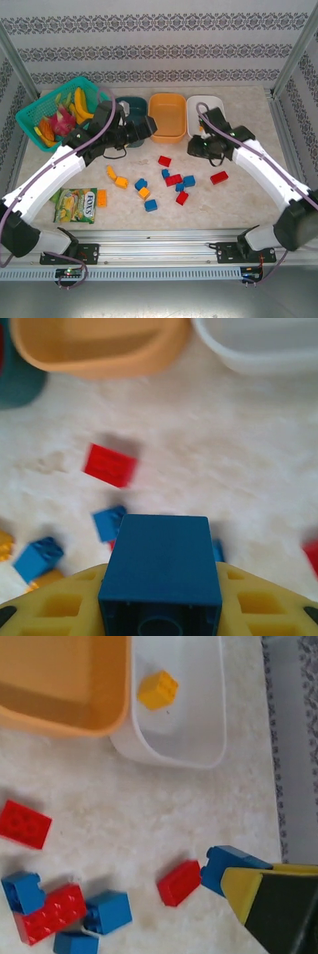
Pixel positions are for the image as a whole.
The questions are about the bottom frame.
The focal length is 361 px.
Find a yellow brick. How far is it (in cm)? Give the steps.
Position in the image: (159, 689)
Endpoints: (151, 675), (164, 707)
Apparent size = √((164 − 151)² + (707 − 675)²) = 35 px
Actual size ≈ 4.3 cm
Depth = focal length × actual size ÷ apparent size = 361 × 4.3 ÷ 35 = 44.4 cm
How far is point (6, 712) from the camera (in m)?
0.279
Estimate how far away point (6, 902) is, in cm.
32.6
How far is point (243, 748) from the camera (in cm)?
62.2
